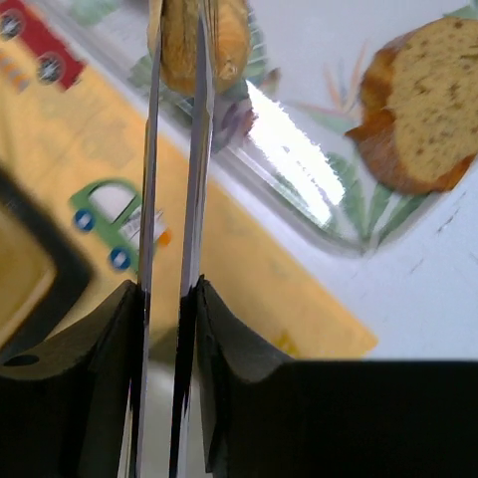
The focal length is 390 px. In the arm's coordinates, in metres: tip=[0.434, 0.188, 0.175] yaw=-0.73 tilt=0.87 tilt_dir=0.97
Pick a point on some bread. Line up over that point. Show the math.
Bread: pixel (432, 85)
Where the gripper would land: (206, 261)
Offset right in the picture ≈ 0.143 m
Offset up in the picture ≈ 0.113 m
Picture right, in the arm's axes = (cos(yaw), sin(yaw)) = (cos(-0.73), sin(-0.73)) = (0.745, -0.667)
Picture up, in the arm's axes = (-sin(yaw), cos(yaw)) = (0.667, 0.745)
Move = offset right · picture right + offset up · picture up = 0.143 · (0.745, -0.667) + 0.113 · (0.667, 0.745) = (0.182, -0.011) m
Target = tip + move = (0.434, 0.188) + (0.182, -0.011) = (0.616, 0.177) m
Length of the move = √(0.182² + (-0.011)²) = 0.182 m
Lined up before moving (within 0.02 m)? 0.182 ≥ 0.02, so no
